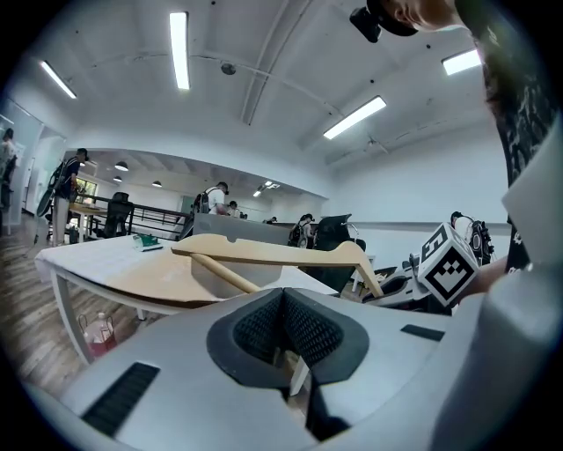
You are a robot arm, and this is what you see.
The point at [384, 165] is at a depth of 106in.
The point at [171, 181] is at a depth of 194in.
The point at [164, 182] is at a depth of 189in.
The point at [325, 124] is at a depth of 110in.
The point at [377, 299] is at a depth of 7in.
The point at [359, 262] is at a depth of 9in.
